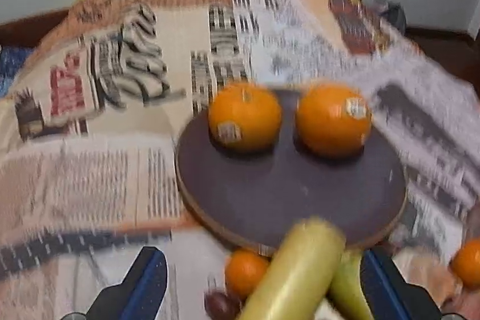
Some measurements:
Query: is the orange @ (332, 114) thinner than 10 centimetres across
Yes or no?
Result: yes
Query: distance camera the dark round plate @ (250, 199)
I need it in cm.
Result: I'd estimate 27.0 centimetres.
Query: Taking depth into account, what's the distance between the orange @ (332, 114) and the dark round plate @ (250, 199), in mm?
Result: Somewhere around 96 millimetres.
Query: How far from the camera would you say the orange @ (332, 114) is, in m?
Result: The depth is 0.282 metres.
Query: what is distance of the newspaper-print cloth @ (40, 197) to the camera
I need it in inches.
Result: Roughly 9.3 inches from the viewpoint.
